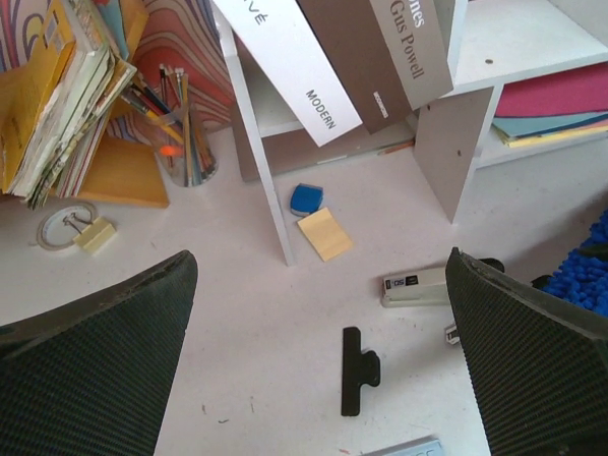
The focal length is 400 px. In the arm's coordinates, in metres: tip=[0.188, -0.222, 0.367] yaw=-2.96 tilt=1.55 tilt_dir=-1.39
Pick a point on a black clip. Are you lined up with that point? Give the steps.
Black clip: at (360, 366)
Spot straight below the gripper: (345, 435)
Error right in the image ≈ 0.021 m
Error up in the image ≈ 0.070 m
Image right, in the arm's axes = (cos(yaw), sin(yaw)) = (cos(-2.96), sin(-2.96)) = (-0.984, -0.181)
Image up, in the arm's axes = (-sin(yaw), cos(yaw)) = (0.181, -0.984)
Move = error right × image right + error up × image up = 0.021 × (-0.984, -0.181) + 0.070 × (0.181, -0.984) = (-0.008, -0.073) m
New position = tip + move = (0.188, -0.222) + (-0.008, -0.073) = (0.180, -0.295) m
Length of the move = √((-0.008)² + (-0.073)²) = 0.073 m
Lined up (within 0.02 m)? 0.073 ≥ 0.02, so no
